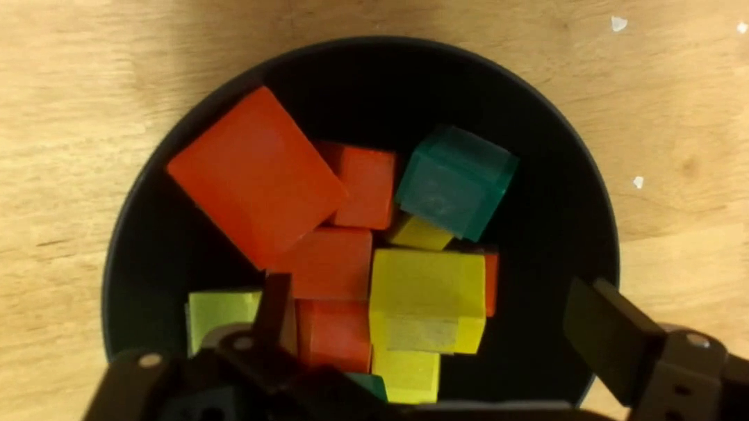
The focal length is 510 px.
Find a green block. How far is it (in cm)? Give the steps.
Location: (456, 187)
Edges: (410, 157), (499, 203)
Size in pixels = √((499 - 410)² + (203 - 157)²) = 100 px
Physical size ≈ 3.5 cm
Distance = focal length × physical size / size in pixels = 510 × 3.5 / 100 = 17.9 cm
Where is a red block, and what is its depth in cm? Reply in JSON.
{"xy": [258, 180], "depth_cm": 16.2}
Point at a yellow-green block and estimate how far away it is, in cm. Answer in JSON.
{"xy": [217, 312], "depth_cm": 19.1}
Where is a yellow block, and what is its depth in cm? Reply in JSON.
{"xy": [428, 288], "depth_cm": 18.6}
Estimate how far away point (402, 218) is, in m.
0.197
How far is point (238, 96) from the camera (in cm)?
15.4
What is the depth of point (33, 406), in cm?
22.1
